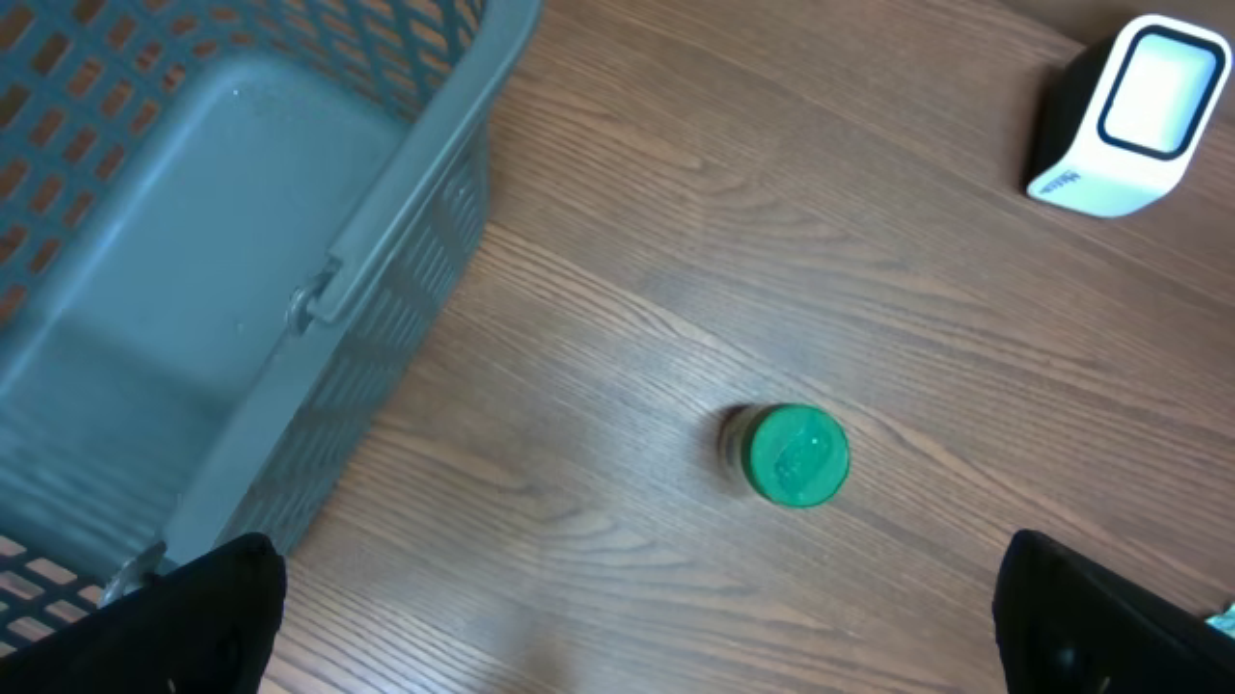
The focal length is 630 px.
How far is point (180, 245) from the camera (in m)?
0.456
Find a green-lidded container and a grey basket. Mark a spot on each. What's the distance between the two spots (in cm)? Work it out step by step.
Green-lidded container: at (782, 440), depth ≈ 39.4 cm
Grey basket: at (246, 153), depth ≈ 46.7 cm
Gap in the image plane ≈ 43.4 cm
Depth gap = 46.7 − 39.4 = 7.3 cm
Distance = √(gap in the image plane² + depth gap²) = √(43.4² + 7.3²) = 44.0 cm
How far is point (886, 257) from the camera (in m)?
0.503
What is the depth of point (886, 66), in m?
0.521
